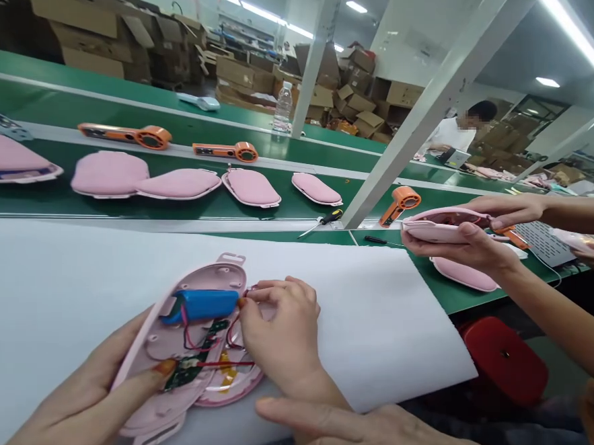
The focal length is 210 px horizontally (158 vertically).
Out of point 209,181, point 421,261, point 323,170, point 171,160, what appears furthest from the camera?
point 323,170

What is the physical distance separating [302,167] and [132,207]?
452 mm

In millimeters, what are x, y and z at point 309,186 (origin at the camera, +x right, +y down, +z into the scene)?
(39, -133, 614)

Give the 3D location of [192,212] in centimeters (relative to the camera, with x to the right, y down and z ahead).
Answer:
(-21.9, -2.6, 55.4)

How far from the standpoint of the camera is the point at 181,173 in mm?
546

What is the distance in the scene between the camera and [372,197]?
0.429 meters

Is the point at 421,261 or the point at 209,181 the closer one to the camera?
the point at 421,261

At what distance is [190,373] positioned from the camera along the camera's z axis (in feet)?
0.775

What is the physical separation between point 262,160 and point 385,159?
1.624ft

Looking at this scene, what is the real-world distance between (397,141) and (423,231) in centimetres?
22.2

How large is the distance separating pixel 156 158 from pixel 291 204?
374mm

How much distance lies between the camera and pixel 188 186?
0.505 metres

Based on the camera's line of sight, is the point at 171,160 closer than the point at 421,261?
No

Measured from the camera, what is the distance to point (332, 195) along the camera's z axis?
59.4 centimetres

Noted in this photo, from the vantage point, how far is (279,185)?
659 millimetres

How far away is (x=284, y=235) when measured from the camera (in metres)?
0.471

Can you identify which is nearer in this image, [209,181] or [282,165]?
[209,181]

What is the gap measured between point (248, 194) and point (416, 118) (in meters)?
0.389

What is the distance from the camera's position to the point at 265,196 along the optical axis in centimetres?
53.8

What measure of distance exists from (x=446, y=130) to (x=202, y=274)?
6.848ft

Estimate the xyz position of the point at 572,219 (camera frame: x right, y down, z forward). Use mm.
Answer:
(479, -9, 262)

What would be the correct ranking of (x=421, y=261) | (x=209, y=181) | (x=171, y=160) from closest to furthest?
(x=421, y=261) → (x=209, y=181) → (x=171, y=160)

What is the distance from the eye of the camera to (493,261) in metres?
0.190
